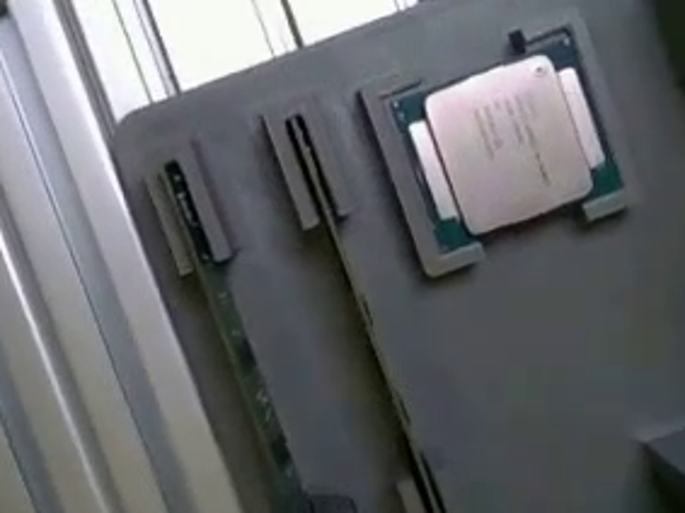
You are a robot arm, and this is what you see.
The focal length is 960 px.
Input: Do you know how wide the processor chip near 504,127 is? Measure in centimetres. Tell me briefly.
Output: My estimate is 3.9cm.
